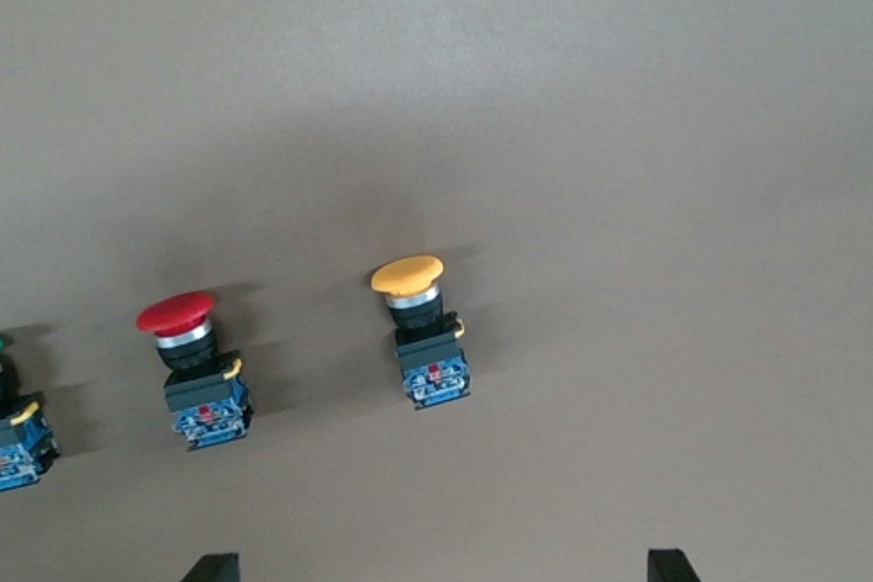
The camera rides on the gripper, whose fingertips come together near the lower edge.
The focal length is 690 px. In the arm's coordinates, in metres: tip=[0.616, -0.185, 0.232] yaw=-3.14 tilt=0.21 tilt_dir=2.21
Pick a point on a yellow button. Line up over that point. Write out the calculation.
Yellow button: pixel (424, 329)
Going straight down, the gripper lands at: (414, 313)
Error right in the image ≈ 0.005 m
Error up in the image ≈ -0.011 m
Image right, in the arm's axes = (cos(yaw), sin(yaw)) = (cos(-3.14), sin(-3.14)) = (-1.000, -0.002)
Image up, in the arm's axes = (-sin(yaw), cos(yaw)) = (0.002, -1.000)
Move = error right · image right + error up · image up = 0.005 · (-1.000, -0.002) + (-0.011) · (0.002, -1.000) = (-0.005, 0.011) m
Goal = tip + move = (0.616, -0.185) + (-0.005, 0.011) = (0.611, -0.174) m
Distance to move = √((-0.005)² + 0.011²) = 0.012 m
Lined up already (within 0.02 m)? 0.012 < 0.02, so yes
